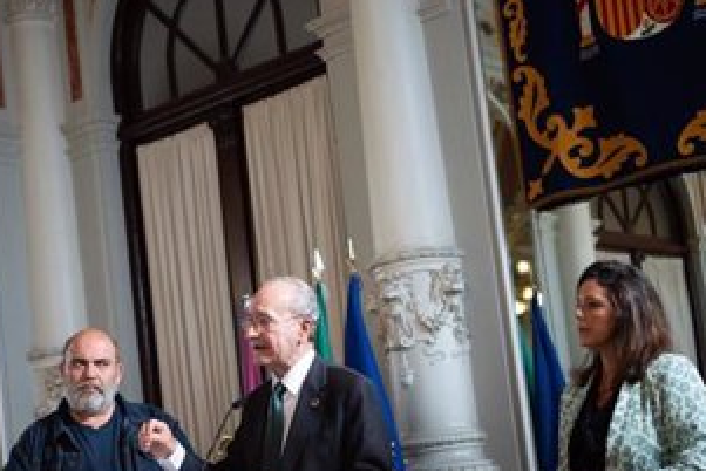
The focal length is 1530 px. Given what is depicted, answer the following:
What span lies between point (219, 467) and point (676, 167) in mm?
2540

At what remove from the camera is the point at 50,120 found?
24.5 ft

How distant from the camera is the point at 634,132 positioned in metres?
5.49

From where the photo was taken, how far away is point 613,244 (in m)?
6.21

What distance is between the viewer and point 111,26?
7.51 m

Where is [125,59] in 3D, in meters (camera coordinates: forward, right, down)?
(7.55, -1.11, -0.86)

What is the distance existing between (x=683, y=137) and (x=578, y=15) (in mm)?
676

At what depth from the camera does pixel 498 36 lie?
6.09 meters

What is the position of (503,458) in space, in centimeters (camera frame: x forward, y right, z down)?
(577, 57, 85)

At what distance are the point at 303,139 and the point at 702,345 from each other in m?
1.93

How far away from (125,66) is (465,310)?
2510mm

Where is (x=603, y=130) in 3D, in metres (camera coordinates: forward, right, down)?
(5.59, 0.91, -0.38)

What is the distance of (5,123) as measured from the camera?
7.55 metres

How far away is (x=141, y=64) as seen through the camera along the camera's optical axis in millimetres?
7534

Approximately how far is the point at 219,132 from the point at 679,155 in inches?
98.2

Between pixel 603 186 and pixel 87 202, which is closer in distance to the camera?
pixel 603 186

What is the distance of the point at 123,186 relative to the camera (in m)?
7.43

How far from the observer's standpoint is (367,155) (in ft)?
19.8

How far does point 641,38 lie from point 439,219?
1.03m

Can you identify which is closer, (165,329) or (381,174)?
(381,174)
